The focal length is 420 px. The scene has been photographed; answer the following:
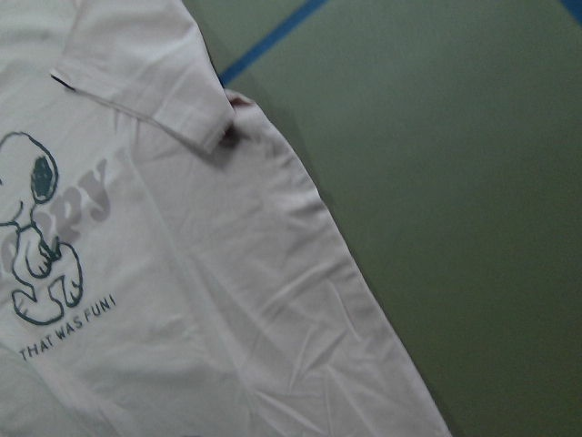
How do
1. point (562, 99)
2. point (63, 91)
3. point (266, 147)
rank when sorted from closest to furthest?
point (562, 99) → point (266, 147) → point (63, 91)

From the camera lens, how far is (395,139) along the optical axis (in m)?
0.265

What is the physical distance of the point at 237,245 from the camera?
0.981 ft

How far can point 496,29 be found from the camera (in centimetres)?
24.6

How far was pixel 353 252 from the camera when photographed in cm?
27.4

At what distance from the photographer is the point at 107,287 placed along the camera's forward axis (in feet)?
1.099

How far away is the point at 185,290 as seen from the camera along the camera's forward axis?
0.312 meters

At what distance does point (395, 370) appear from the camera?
0.864 ft

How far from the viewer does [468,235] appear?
0.250m

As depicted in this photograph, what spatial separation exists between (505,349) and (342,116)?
0.172 metres

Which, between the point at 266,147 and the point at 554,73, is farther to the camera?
the point at 266,147

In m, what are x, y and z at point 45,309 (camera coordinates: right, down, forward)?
(-0.209, 0.078, 0.357)

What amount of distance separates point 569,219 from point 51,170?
38.2 cm

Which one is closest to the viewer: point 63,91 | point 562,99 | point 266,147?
point 562,99

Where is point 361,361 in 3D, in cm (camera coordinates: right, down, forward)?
(4.4, 9.3, 27.0)

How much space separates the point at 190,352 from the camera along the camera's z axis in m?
0.308

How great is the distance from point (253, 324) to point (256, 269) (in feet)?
0.127

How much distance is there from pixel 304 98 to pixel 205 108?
0.245 feet

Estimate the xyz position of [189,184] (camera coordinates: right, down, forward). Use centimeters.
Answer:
(-7.6, -2.4, 31.2)

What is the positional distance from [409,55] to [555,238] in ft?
0.450

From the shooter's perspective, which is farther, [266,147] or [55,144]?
[55,144]

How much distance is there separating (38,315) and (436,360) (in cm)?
32.2
